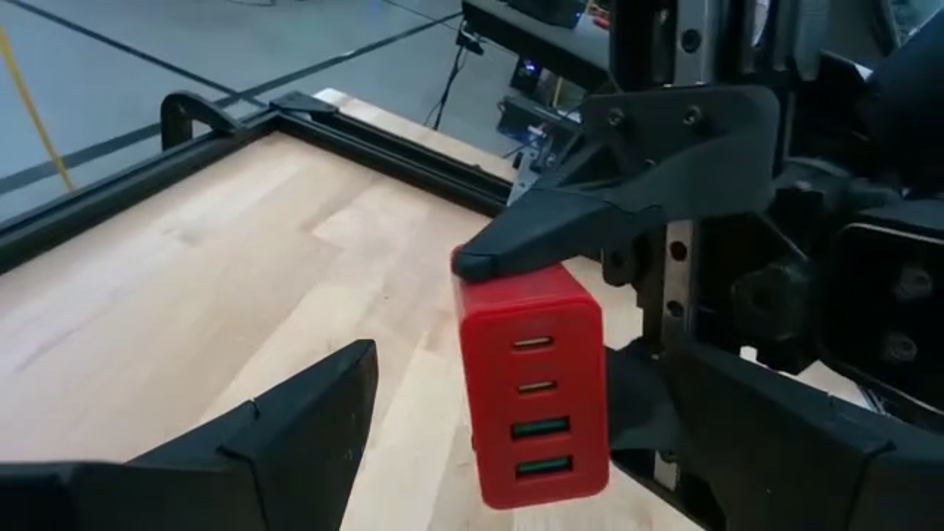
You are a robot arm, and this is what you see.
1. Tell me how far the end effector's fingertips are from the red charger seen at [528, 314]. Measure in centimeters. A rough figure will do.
That's about 2 centimeters.
